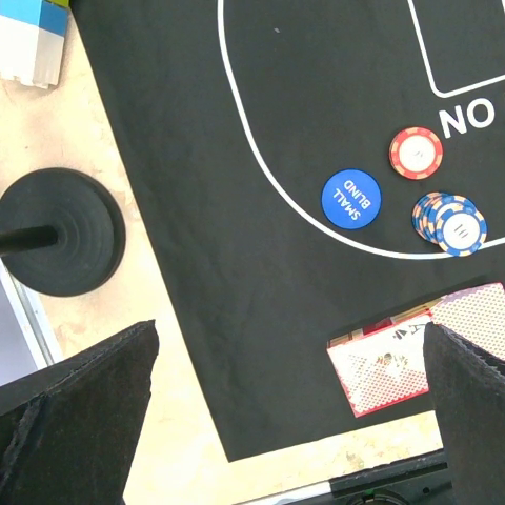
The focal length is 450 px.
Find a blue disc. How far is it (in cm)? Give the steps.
Location: (351, 192)
Opposite edges: (330, 178), (372, 220)
Size in pixels = sqrt((372 - 330)^2 + (220 - 178)^2) = 59 px
Actual size ≈ 4.8 cm
Depth = focal length * actual size / size in pixels = 450 * 4.8 / 59 = 36.6 cm
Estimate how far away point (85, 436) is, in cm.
9.8
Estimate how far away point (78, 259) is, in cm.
37.7
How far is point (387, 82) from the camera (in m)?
0.361
